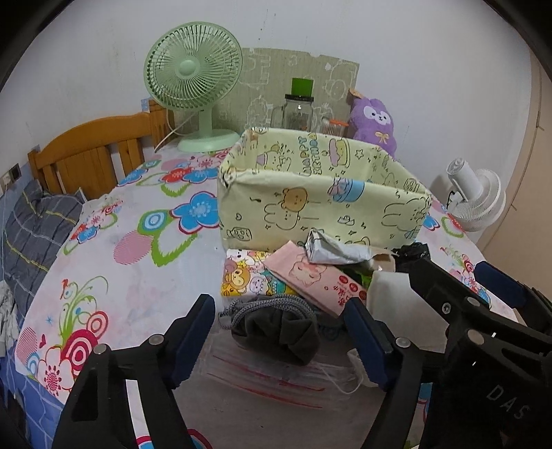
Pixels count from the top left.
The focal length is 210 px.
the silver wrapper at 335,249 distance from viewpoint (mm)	163
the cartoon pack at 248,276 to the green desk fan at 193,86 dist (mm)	393
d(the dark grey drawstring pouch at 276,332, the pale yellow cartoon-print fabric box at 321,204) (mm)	102
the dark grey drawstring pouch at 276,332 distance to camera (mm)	112
